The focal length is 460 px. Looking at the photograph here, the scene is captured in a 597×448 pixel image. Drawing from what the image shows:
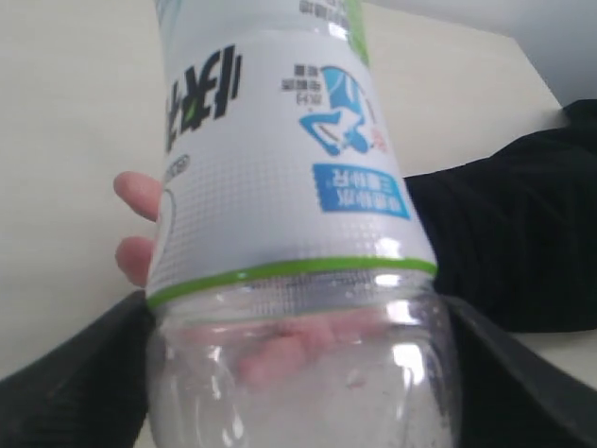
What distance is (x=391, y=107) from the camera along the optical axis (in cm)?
44.6

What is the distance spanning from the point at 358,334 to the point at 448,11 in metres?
0.616

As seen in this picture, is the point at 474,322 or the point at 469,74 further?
the point at 469,74

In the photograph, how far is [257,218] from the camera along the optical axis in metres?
0.085

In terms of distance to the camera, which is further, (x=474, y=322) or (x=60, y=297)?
(x=60, y=297)

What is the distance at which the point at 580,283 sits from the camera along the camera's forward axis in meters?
0.316

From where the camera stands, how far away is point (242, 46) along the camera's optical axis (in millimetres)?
97

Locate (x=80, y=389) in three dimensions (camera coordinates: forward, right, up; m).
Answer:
(0.077, -0.035, -0.027)

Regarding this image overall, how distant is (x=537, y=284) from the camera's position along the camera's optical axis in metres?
0.308

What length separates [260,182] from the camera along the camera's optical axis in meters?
0.087

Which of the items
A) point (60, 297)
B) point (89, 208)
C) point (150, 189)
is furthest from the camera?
point (89, 208)

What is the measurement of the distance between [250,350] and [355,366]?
1.9cm

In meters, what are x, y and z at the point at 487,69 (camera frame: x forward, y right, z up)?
(0.570, 0.233, 0.190)

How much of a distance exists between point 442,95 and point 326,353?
46.4 cm

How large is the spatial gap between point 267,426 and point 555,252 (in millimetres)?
283

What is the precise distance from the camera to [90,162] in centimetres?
29.1

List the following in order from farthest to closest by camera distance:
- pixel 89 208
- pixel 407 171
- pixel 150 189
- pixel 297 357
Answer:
pixel 407 171 → pixel 89 208 → pixel 150 189 → pixel 297 357

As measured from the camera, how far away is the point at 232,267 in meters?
0.084

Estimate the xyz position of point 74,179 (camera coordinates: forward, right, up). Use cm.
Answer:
(28.1, -13.5, 2.7)

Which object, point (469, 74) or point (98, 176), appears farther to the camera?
point (469, 74)

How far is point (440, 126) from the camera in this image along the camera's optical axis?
460 mm

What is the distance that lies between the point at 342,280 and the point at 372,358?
0.052 ft

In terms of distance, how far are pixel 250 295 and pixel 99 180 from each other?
23.5 cm
